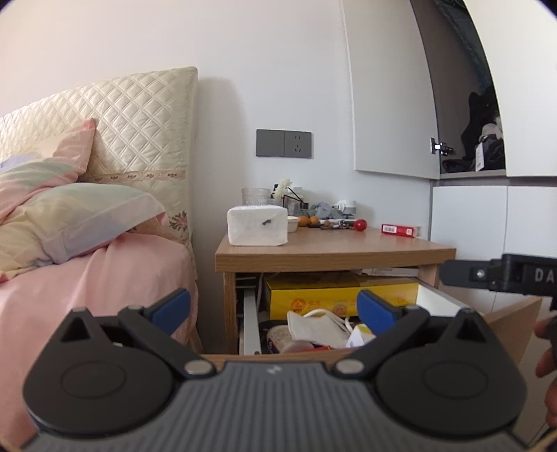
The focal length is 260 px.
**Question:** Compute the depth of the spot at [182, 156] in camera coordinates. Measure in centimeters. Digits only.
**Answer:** 63.7

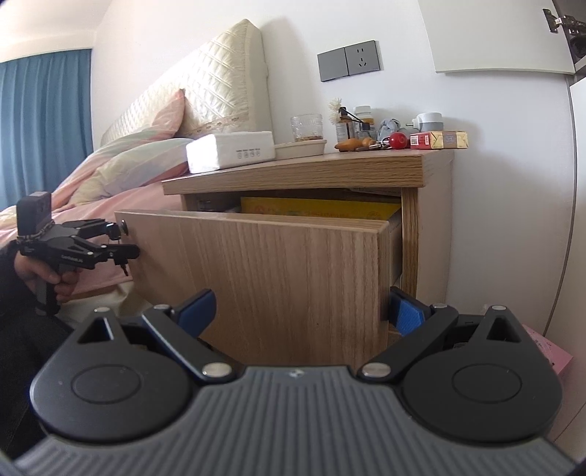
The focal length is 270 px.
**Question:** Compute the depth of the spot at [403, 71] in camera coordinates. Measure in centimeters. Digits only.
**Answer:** 54.2

